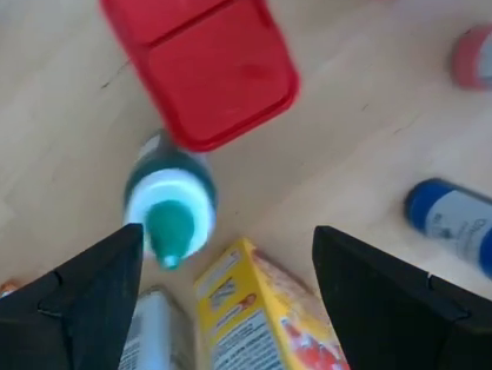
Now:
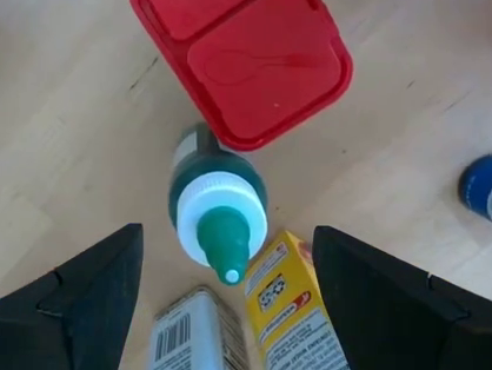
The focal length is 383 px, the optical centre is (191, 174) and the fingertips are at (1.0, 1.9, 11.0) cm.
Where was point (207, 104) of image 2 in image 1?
[165, 105]
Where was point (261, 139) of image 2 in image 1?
[214, 142]
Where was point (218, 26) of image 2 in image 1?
[179, 34]
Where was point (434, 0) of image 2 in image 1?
[388, 32]
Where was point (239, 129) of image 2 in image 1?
[194, 130]
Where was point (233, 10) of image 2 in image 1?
[194, 19]
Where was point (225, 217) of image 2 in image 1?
[173, 210]
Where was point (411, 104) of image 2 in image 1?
[363, 125]
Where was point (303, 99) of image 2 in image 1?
[254, 107]
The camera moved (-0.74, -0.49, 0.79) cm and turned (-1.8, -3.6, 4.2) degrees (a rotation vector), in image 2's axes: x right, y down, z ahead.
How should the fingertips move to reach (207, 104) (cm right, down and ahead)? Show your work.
In image 1: (165, 105)
Lens distortion: small
Without the rotation = (165, 105) rotated by (1.8, 3.6, -4.2) degrees = (184, 94)
Disparity in x = 184 − 207 = -23 px
Pixels from centre = 184 − 191 = -7 px
Depth = (focal length × move right − pixels from centre × move ahead) ÷ disparity = (383 × (-0.74) − (-7) × 0.79) ÷ (-23) = (-283.42 − (-5.53)) ÷ (-23) = -277.89 ÷ (-23) = 12.1 cm
Right of the camera = (x − centre x) × depth ÷ focal length = (207 − 191) × 12.1 ÷ 383 = 0.5 cm
Down from the camera = (y − centre y) × depth ÷ focal length = (104 − 174) × 12.1 ÷ 383 = -2.2 cm
From the fingertips = (right, down, depth) − fingertips = (0.5, -2.2, 12.1) − (1.0, 1.9, 11.0) = (-0.5, -4.1, 1.1) cm
Is that point where the fingertips would close? no
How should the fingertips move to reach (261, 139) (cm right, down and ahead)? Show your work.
In image 1: (214, 142)
Lens distortion: small
Without the rotation = (214, 142) rotated by (1.8, 3.6, -4.2) degrees = (235, 127)
Disparity in x = 235 − 261 = -26 px
Pixels from centre = 235 − 191 = 44 px
Depth = (focal length × move right − pixels from centre × move ahead) ÷ disparity = (383 × (-0.74) − 44 × 0.79) ÷ (-26) = (-283.42 − 34.76) ÷ (-26) = -318.18 ÷ (-26) = 12.2 cm
Right of the camera = (x − centre x) × depth ÷ focal length = (261 − 191) × 12.2 ÷ 383 = 2.2 cm
Down from the camera = (y − centre y) × depth ÷ focal length = (139 − 174) × 12.2 ÷ 383 = -1.1 cm
From the fingertips = (right, down, depth) − fingertips = (2.2, -1.1, 12.2) − (1.0, 1.9, 11.0) = (1.2, -3.0, 1.2) cm
Is that point where the fingertips would close? no
